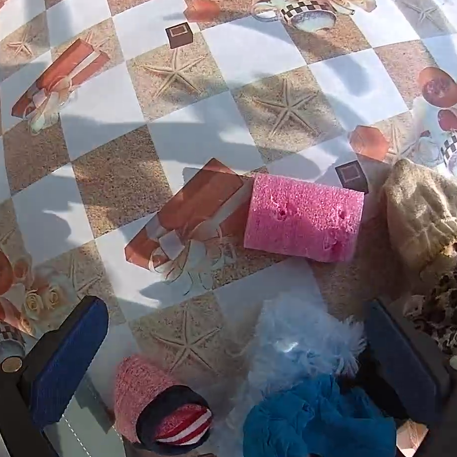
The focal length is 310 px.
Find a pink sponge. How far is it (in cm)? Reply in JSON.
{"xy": [293, 218], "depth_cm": 18.2}
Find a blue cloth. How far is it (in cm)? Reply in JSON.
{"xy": [302, 420], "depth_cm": 13.1}
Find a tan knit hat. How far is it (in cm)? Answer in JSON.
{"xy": [421, 202], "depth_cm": 17.3}
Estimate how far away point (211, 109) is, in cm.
21.1
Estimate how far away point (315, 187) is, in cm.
18.1
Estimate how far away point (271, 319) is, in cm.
16.6
